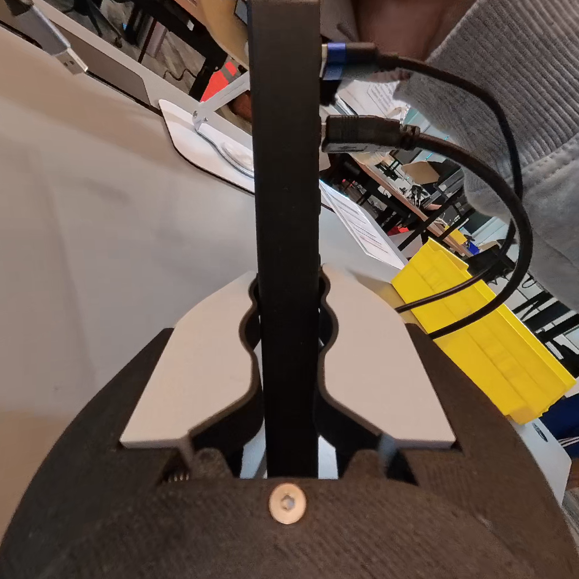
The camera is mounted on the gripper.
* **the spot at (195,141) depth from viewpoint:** 413 mm
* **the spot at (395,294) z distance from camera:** 544 mm
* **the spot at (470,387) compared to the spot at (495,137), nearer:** the spot at (470,387)
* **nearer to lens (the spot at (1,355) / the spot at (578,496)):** the spot at (1,355)
